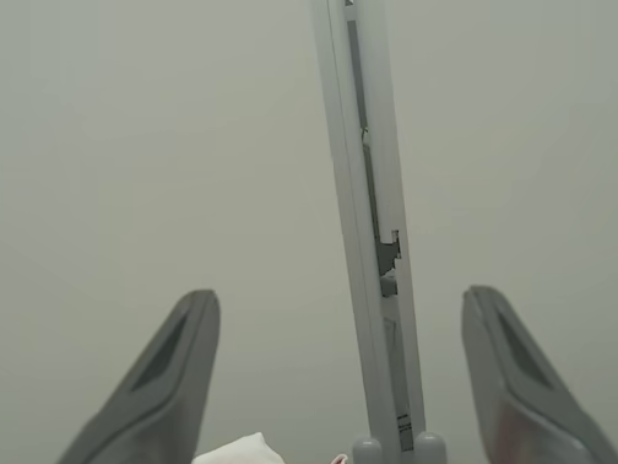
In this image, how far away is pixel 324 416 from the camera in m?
0.734

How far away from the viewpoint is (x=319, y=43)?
64.3cm

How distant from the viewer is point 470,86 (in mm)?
621

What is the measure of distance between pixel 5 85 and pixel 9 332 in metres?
0.312

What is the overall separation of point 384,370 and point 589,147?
333 mm

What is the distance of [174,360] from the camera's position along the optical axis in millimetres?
94

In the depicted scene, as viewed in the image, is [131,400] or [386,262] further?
[386,262]

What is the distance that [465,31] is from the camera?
0.610 m

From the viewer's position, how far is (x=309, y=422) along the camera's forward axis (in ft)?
2.428

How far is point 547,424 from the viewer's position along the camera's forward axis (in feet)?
0.249

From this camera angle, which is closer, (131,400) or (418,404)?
(131,400)

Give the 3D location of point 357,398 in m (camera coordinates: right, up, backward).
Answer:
(0.057, -0.195, -0.719)

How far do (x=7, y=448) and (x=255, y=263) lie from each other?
0.446m

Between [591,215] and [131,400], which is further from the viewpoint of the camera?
[591,215]

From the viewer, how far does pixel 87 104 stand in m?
0.699

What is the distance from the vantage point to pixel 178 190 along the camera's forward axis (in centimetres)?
70.6

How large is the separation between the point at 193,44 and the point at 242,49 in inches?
2.20

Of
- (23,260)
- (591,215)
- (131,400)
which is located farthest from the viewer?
(23,260)

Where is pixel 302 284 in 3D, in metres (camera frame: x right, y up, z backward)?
(-0.007, -0.060, -0.703)

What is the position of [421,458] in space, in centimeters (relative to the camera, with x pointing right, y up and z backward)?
(13.1, -26.4, -71.3)

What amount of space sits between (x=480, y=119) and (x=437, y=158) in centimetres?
6.1

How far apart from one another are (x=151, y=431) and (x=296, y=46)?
607mm

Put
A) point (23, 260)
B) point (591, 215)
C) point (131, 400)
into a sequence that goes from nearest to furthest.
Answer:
point (131, 400)
point (591, 215)
point (23, 260)
